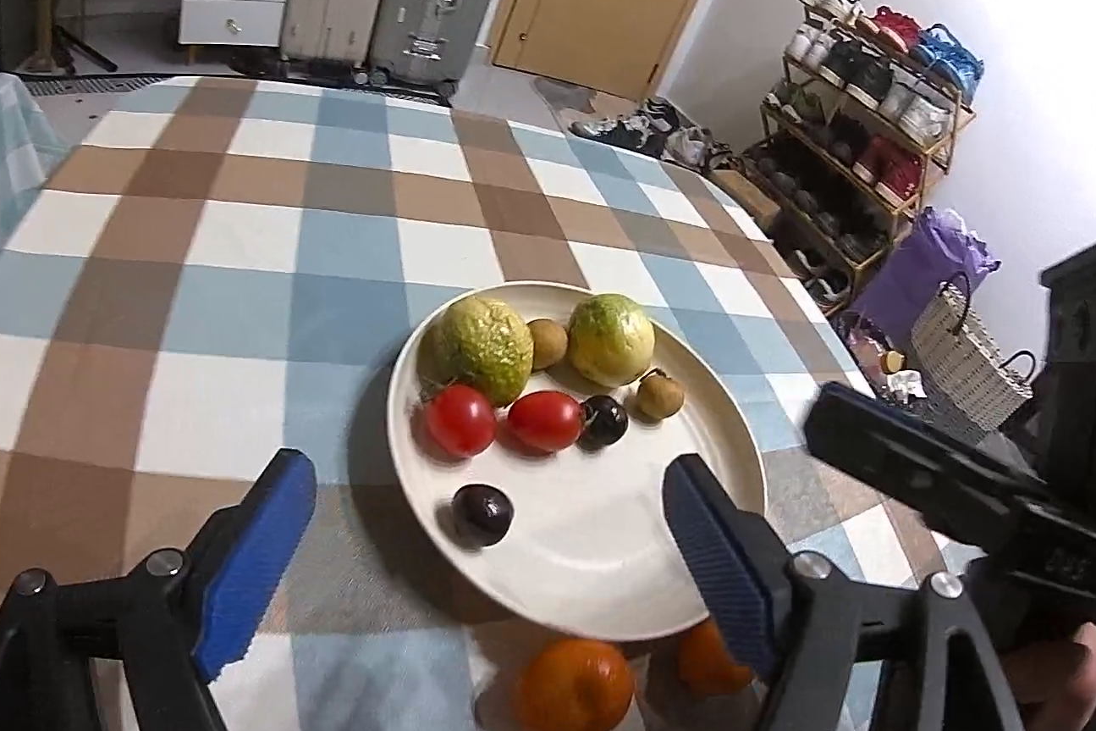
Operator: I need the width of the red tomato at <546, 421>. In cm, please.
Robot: About 3.6 cm, judging by the image.
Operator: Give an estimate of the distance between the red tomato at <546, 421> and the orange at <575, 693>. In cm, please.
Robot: They're about 12.9 cm apart.
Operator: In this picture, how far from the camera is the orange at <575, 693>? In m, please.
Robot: I'd say 0.145 m.
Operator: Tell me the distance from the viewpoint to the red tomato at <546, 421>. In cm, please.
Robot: 24.5 cm from the camera.
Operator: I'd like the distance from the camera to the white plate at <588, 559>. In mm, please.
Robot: 223 mm.
